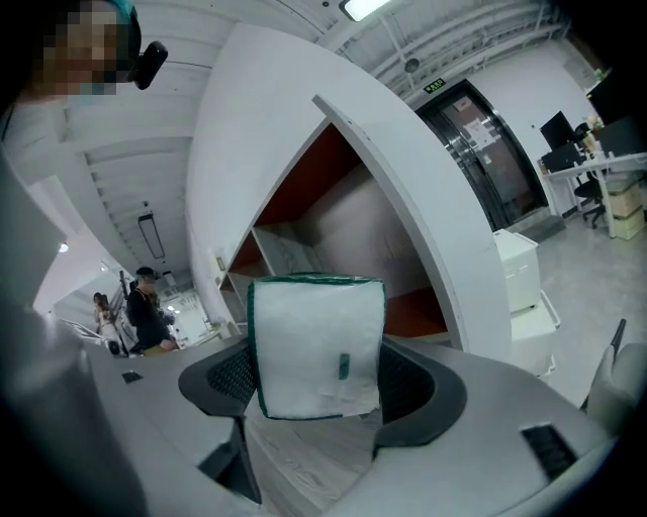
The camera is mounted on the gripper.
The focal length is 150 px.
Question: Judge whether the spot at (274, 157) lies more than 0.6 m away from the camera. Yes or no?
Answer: no

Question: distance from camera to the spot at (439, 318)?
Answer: ~0.161 m

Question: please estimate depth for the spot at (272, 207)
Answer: ~0.274 m

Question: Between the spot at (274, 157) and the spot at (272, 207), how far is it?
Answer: ~0.234 m

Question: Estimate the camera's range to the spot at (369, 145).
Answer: ~0.156 m

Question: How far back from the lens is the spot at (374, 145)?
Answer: ~0.208 m

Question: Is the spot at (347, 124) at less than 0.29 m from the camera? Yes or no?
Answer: yes

